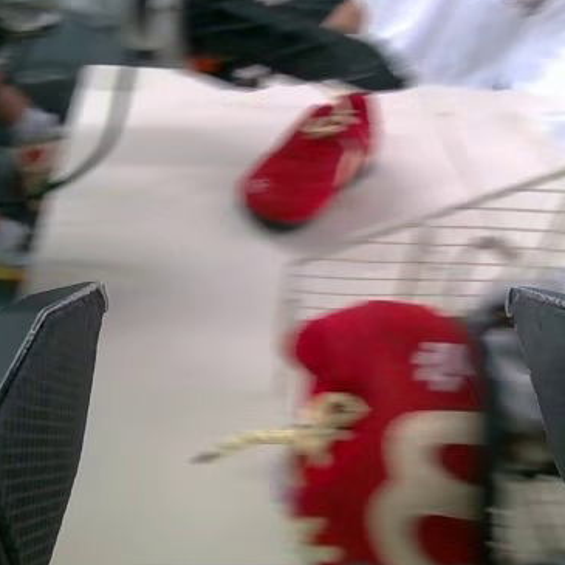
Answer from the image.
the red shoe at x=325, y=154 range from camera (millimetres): 499
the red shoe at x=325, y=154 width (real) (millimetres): 60
